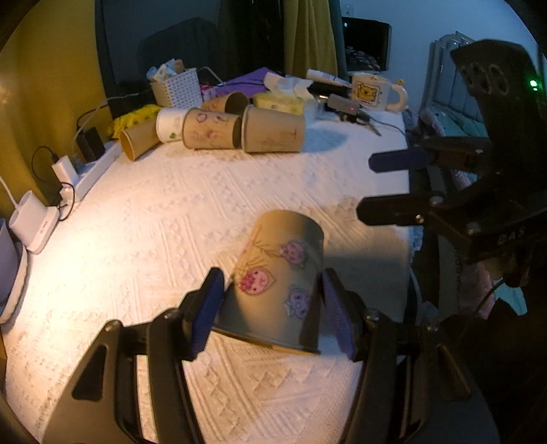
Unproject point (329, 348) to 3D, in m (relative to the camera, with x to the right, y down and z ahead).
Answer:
(0.043, 0.095, 0.137)

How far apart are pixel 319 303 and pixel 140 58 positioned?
2.409 feet

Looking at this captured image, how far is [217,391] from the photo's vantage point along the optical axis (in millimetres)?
116

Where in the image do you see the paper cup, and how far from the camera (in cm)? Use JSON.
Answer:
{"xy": [282, 272], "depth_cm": 10.9}

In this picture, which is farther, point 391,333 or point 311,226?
point 311,226

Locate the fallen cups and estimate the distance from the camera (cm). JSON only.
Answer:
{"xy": [244, 128], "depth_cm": 26.0}

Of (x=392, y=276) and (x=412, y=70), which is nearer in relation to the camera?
(x=392, y=276)

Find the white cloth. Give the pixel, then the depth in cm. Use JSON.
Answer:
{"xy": [168, 211], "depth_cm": 24.2}

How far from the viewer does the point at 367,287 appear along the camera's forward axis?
16.8cm

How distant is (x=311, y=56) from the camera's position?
85.3 centimetres

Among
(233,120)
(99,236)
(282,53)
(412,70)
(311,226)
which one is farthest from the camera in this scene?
(412,70)

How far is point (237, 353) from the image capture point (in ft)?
0.451

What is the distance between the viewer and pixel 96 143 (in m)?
0.307

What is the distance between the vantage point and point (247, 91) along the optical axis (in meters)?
0.462

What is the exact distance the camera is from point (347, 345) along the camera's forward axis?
0.236ft

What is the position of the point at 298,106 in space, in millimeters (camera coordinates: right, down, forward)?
(45, -203, 336)

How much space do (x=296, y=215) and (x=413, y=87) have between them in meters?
2.270

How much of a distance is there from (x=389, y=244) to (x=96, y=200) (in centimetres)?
43.5

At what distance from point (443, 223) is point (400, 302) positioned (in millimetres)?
108

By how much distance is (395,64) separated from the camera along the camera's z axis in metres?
1.271
